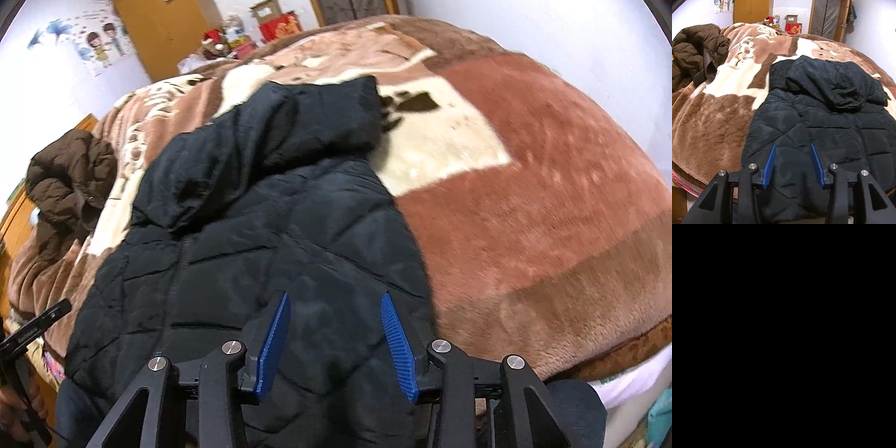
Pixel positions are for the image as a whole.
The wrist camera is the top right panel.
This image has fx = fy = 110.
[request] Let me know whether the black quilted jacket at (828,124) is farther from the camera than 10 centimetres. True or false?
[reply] True
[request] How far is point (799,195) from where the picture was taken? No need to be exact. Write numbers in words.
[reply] Twelve centimetres
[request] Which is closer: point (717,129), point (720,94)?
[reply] Point (717,129)
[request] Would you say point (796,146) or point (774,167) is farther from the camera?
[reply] Point (796,146)
